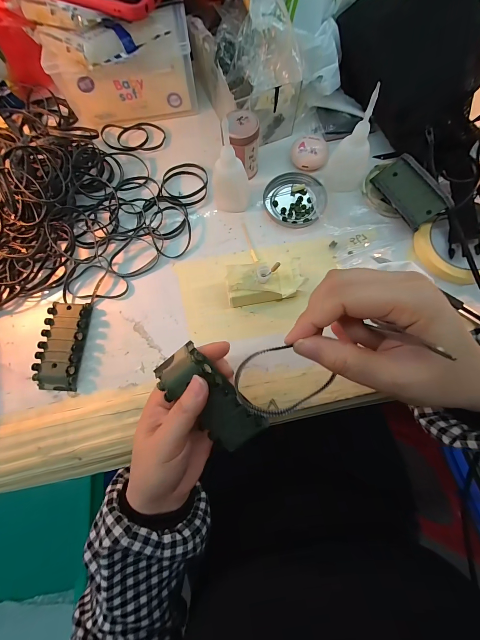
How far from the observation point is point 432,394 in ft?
0.492

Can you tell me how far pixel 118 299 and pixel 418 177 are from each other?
0.378m

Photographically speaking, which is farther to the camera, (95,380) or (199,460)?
(95,380)

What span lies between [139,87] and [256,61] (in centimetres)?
15.9

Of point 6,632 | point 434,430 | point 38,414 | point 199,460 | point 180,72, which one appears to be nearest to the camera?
point 434,430

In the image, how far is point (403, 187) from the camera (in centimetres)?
31.9

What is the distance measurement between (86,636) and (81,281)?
0.346 meters

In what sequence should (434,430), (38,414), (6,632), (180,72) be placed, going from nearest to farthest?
(434,430)
(38,414)
(180,72)
(6,632)

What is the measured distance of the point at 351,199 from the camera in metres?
0.341

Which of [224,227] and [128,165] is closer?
[224,227]

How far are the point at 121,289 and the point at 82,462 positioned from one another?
19.0 cm

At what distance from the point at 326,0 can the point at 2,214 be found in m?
0.474

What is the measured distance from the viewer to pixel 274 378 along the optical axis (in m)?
0.289

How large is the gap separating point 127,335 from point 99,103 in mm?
327

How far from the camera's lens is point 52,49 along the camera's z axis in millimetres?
322

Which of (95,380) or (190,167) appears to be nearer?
(95,380)

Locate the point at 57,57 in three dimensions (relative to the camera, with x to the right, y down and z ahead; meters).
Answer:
(-0.219, -0.316, 0.325)

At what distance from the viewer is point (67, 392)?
296 millimetres

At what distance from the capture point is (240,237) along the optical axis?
34.0 cm

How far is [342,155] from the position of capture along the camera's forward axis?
1.024 feet

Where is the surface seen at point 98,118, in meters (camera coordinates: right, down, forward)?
(-0.208, -0.296, 0.396)

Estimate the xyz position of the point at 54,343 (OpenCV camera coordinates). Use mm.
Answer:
(-205, 26, 299)

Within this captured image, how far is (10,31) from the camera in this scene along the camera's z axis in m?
0.374
